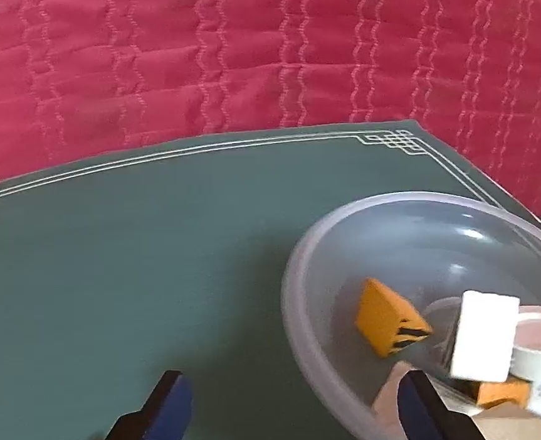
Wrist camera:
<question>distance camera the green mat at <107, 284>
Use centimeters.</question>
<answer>The camera is 25.2 centimeters from the green mat at <107, 284>.</answer>
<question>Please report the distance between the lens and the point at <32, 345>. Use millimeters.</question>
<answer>That's 205 millimeters.</answer>
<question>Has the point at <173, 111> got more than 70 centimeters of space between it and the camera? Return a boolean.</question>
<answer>false</answer>
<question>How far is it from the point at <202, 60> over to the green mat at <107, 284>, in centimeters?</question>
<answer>Straight line: 28.4 centimeters.</answer>
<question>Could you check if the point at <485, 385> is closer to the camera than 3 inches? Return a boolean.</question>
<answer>false</answer>
